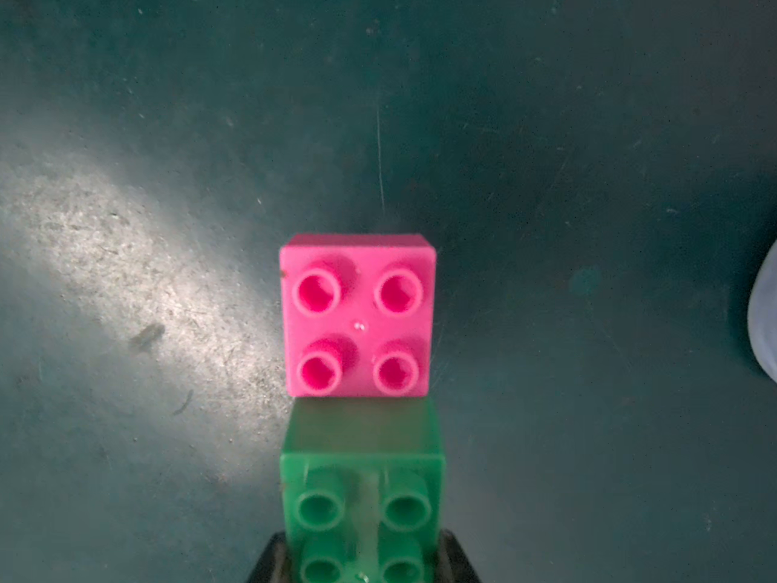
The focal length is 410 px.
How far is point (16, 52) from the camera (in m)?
0.160
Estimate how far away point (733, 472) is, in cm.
21.8
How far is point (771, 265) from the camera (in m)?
0.178
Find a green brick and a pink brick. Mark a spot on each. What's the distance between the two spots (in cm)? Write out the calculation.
Green brick: at (363, 462), depth ≈ 7.9 cm
Pink brick: at (356, 281), depth ≈ 8.4 cm
Difference across the image ≈ 3.3 cm
Depth difference = 8.4 − 7.9 = 0.5 cm
Distance = √(difference across the image² + depth difference²) = √(3.3² + 0.5²) = 3.3 cm
